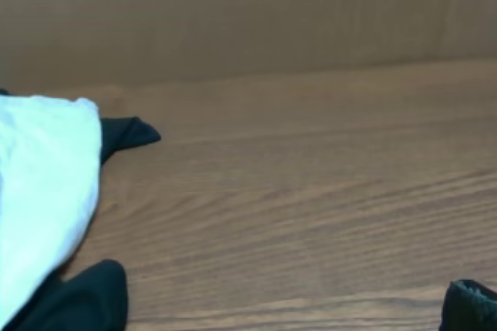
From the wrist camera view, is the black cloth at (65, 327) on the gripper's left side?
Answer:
Yes
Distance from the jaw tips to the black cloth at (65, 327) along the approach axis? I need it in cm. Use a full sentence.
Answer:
For the fingertips to be even with the black cloth at (65, 327), the arm must advance 10.6 centimeters.
